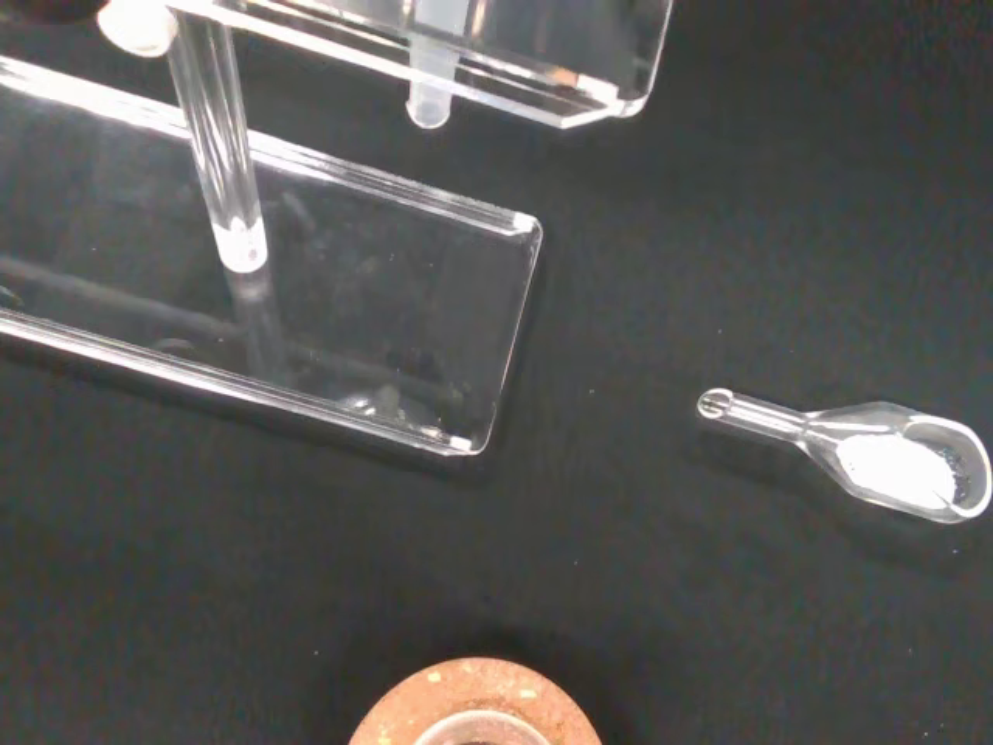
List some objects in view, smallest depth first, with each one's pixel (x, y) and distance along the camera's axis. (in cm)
1. brown cork ring: [464, 700]; 26.9 cm
2. clear glass weighing scoop: [889, 455]; 33.6 cm

